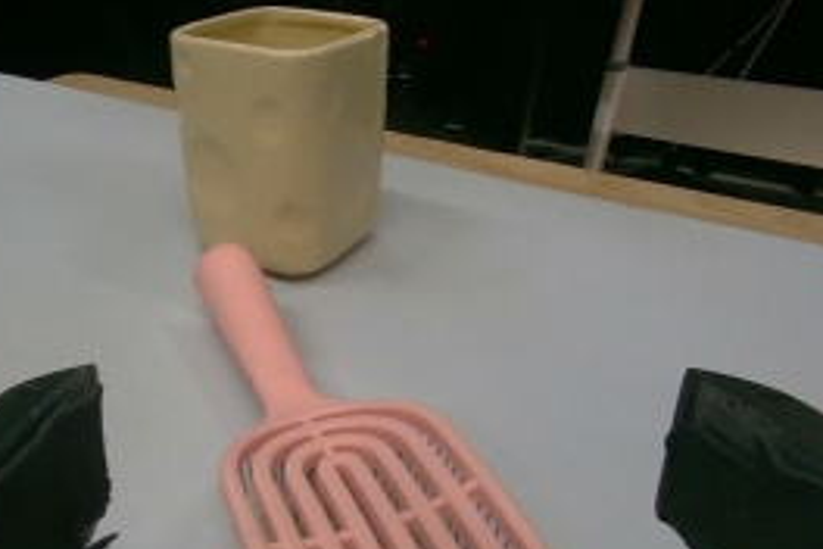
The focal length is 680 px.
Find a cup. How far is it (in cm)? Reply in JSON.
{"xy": [279, 67], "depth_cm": 27.8}
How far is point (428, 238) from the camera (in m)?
0.38
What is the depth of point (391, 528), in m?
0.18
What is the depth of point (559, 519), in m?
0.22
